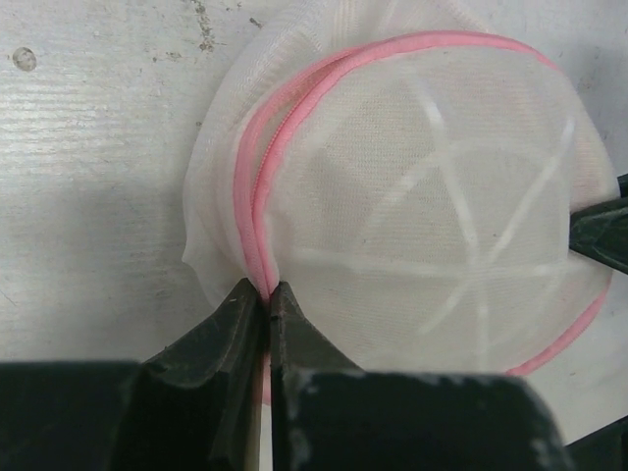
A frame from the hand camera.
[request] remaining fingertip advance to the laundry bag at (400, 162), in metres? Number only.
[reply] 0.029
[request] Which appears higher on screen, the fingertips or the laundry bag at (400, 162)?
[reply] the laundry bag at (400, 162)
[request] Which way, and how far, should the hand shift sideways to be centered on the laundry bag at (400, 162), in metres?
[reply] right by 0.045
